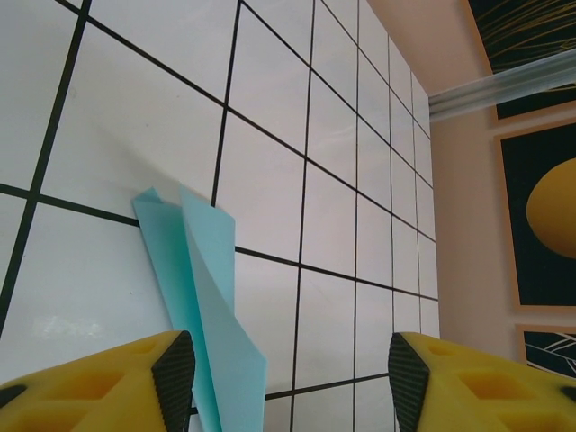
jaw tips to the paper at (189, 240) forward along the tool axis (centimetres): 11.7
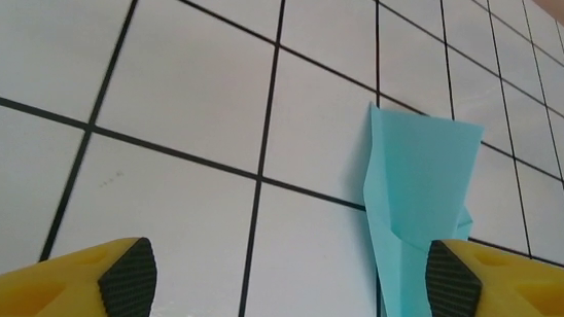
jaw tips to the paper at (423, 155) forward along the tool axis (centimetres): 18.0
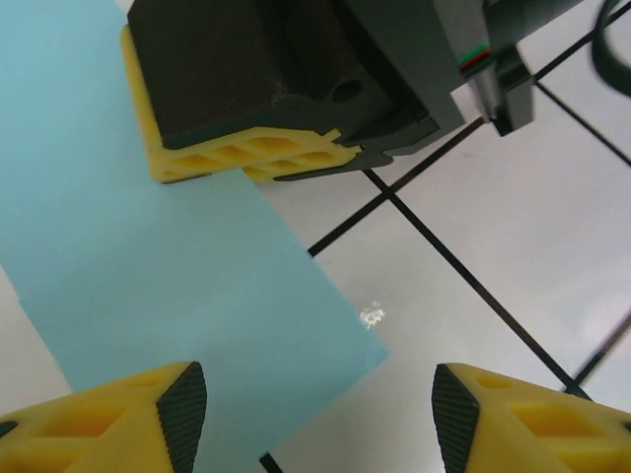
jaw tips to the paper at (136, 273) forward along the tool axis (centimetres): 5.6
